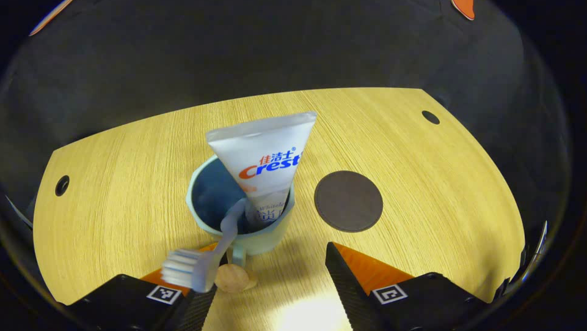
Is pixel <342, 150> in front of pixel <321, 100>, as seen from the camera?
Options: No | Yes
Yes
the camera and pixel <298, 74> more than 20cm apart?
Options: No | Yes
Yes
What's the z-distance of pixel <192, 114> from the camera?
Options: 34.0cm | 56.9cm | 20.3cm | 95.1cm
34.0cm
Pixel <153, 225> is how far from the camera?
Options: 36.7cm | 20.7cm
20.7cm
Tell me how far into the scene pixel <250, 293> sits, measured from the camera.
Options: 37.6cm | 3.7cm | 17.4cm | 8.0cm
17.4cm
Determine the distance from pixel <176, 189> to pixel <153, 225>.
Options: 15.1cm | 7.0cm | 69.9cm | 32.5cm
7.0cm
In this picture, how far from the camera is pixel <176, 189>?
Options: 192.4cm | 24.7cm | 49.0cm | 97.1cm
24.7cm
